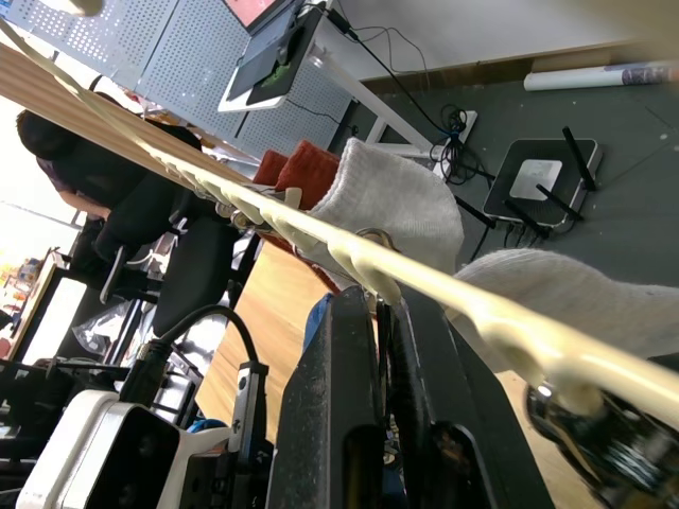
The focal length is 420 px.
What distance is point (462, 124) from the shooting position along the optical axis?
49.64 inches

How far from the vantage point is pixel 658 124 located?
927 mm

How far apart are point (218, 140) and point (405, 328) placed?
1706 millimetres

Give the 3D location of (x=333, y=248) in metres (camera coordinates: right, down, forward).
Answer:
(-0.001, -0.001, 0.085)

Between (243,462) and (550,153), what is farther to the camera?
(550,153)

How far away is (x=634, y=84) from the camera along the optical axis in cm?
98.4

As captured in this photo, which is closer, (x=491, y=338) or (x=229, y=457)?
(x=491, y=338)

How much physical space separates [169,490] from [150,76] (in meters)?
1.578

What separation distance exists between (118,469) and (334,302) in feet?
0.379

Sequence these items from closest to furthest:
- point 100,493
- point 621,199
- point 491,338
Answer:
point 491,338 < point 100,493 < point 621,199

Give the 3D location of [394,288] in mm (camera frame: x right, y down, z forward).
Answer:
(11, 7, 82)

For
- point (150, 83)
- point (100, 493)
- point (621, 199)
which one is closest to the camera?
point (100, 493)

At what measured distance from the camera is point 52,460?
135mm

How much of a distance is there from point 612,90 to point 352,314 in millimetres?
1230

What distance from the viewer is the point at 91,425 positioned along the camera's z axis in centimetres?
14.2

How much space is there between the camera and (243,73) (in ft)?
4.122

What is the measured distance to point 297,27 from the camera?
1.057 m

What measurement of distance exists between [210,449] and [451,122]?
4.110 ft

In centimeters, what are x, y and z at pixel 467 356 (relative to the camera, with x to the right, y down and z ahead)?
(2.1, 1.7, 6.9)

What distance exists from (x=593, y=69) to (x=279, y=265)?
3.154 feet

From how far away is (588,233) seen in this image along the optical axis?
947 mm

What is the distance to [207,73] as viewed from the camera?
1.514m

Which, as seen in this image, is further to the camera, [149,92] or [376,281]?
[149,92]
